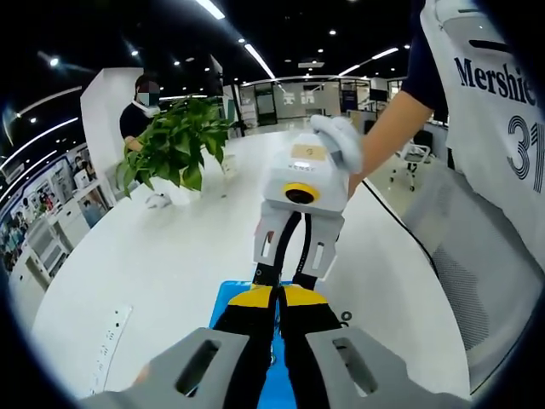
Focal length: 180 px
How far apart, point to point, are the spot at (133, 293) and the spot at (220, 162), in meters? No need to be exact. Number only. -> 0.47
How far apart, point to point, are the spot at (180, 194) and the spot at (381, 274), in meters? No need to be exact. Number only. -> 0.60
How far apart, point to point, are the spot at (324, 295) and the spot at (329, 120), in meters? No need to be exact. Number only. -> 0.24
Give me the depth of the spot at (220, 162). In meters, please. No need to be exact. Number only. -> 0.57
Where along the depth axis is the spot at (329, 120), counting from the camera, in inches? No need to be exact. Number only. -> 6
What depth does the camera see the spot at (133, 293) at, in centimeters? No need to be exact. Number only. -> 26
